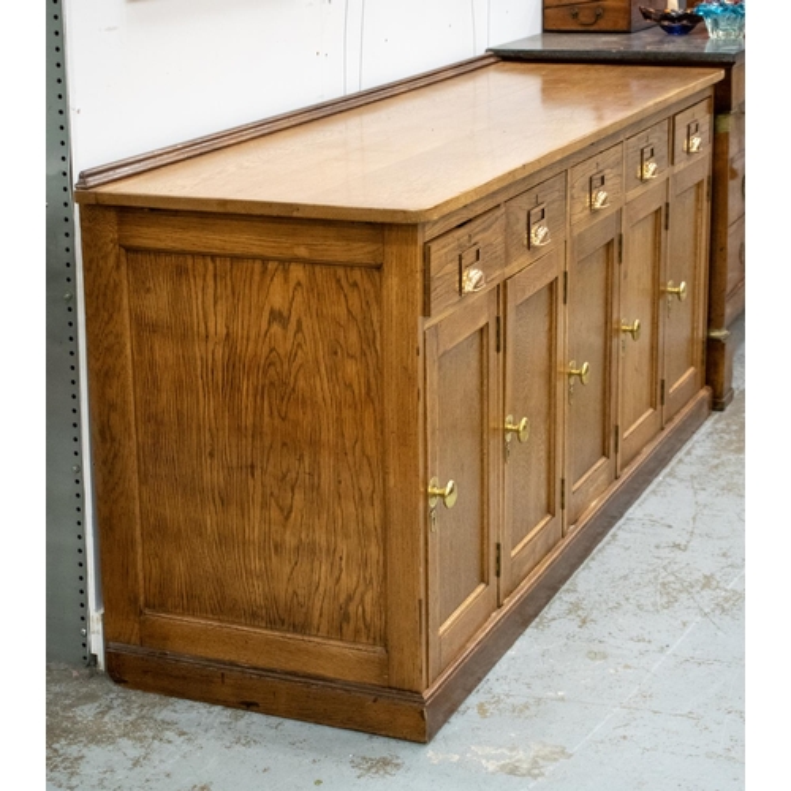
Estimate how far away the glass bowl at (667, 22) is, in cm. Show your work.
Opposite edges: (641, 15), (702, 20)
Actual size ≈ 20.3 cm
Apparent size = √((702 - 641)² + (20 - 15)²) = 61 px
Focal length ≈ 1520 px
Depth = focal length × actual size / apparent size = 1520 × 20.3 / 61 = 505.8 cm
